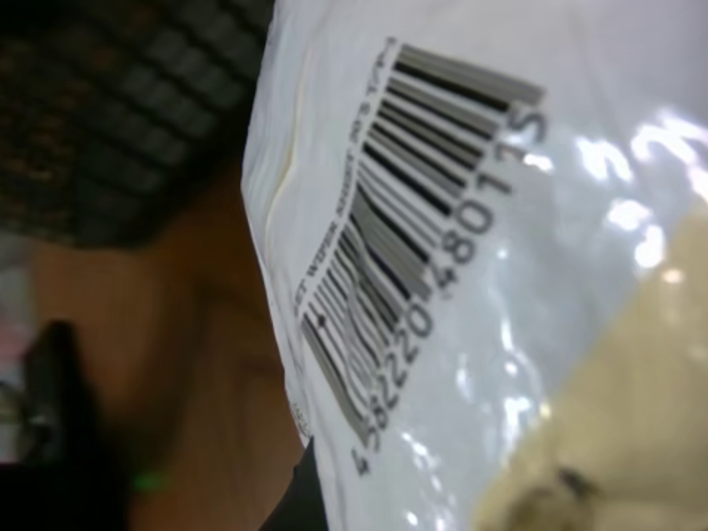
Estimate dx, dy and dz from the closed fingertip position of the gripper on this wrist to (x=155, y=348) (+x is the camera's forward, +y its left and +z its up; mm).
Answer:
(335, 178, -40)

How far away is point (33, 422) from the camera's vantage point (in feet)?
1.466

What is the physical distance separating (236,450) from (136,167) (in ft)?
0.835

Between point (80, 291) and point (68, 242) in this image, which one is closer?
point (68, 242)

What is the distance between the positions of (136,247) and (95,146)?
0.137 m

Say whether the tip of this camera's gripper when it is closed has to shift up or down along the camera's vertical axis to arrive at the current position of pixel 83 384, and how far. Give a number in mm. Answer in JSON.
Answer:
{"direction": "down", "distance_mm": 82}

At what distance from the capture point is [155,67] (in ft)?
1.195

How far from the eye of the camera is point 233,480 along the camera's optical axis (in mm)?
326

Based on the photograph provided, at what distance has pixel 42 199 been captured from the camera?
15.82 inches

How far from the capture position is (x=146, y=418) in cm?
40.2

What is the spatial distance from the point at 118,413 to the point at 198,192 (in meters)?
0.217

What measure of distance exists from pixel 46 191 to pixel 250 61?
199 millimetres

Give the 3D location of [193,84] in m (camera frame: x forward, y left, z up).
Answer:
(0.389, 0.129, 0.147)

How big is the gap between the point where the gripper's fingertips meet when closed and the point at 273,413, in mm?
249

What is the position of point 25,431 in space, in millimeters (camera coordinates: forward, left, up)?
(446, 303, -153)

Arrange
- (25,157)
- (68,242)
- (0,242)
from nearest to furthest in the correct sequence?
1. (25,157)
2. (68,242)
3. (0,242)

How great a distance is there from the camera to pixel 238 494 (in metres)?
0.320

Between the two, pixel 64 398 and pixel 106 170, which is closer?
pixel 106 170

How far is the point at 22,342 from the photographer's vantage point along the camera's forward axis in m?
0.931

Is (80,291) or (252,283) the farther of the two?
(80,291)

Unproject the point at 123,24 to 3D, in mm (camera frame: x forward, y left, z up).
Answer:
(333, 160, 168)

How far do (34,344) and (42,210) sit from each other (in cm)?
19.5

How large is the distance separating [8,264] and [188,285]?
60.8 centimetres

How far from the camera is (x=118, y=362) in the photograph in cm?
45.5

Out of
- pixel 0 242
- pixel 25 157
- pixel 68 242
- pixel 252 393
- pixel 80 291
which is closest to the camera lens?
pixel 252 393

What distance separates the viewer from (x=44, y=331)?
527 millimetres
